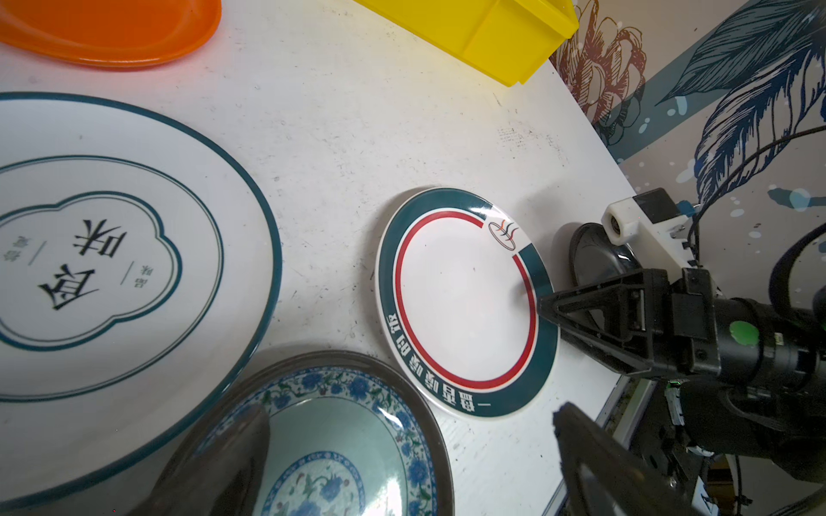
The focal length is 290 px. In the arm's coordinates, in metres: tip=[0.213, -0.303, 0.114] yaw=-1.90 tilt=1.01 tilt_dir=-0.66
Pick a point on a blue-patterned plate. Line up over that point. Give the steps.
Blue-patterned plate: at (340, 446)
Going straight down, the gripper lands at: (335, 411)
Error right in the picture ≈ 0.005 m
Error up in the picture ≈ -0.017 m
Picture right, in the arm's axes = (cos(yaw), sin(yaw)) = (cos(-1.90), sin(-1.90)) = (-0.323, -0.946)
Picture up, in the arm's axes = (-sin(yaw), cos(yaw)) = (0.946, -0.323)
Move = error right · picture right + error up · picture up = 0.005 · (-0.323, -0.946) + (-0.017) · (0.946, -0.323) = (-0.018, 0.001) m
New position = tip + move = (0.213, -0.303) + (-0.018, 0.001) = (0.195, -0.302) m
Distance to move = √((-0.018)² + 0.001²) = 0.018 m
Already lined up (within 0.02 m)? 0.018 < 0.02, so yes
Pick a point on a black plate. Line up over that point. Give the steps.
Black plate: at (599, 263)
Going straight down, the gripper lands at: (335, 411)
Error right in the picture ≈ 0.301 m
Error up in the picture ≈ 0.146 m
Picture right, in the arm's axes = (cos(yaw), sin(yaw)) = (cos(-1.90), sin(-1.90)) = (-0.323, -0.946)
Picture up, in the arm's axes = (-sin(yaw), cos(yaw)) = (0.946, -0.323)
Move = error right · picture right + error up · picture up = 0.301 · (-0.323, -0.946) + 0.146 · (0.946, -0.323) = (0.041, -0.332) m
New position = tip + move = (0.213, -0.303) + (0.041, -0.332) = (0.254, -0.635) m
Distance to move = √(0.041² + (-0.332)²) = 0.335 m
Already lined up (within 0.02 m)? 0.335 ≥ 0.02, so no
